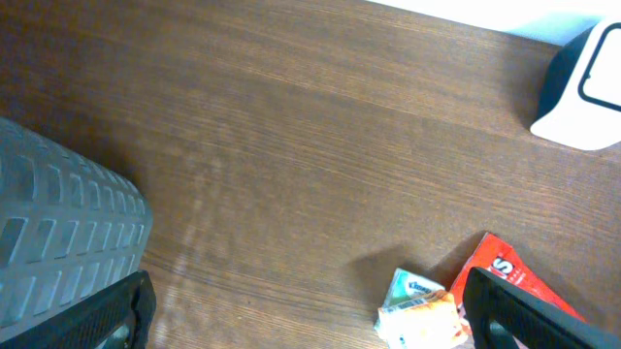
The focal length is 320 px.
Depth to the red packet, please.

0.366 meters

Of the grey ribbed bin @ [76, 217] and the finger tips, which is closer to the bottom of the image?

the finger tips

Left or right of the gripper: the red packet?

right

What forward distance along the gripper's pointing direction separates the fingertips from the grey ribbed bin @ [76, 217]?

0.118 meters

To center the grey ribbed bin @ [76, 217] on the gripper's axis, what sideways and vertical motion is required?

left by 0.170 meters, down by 0.055 meters

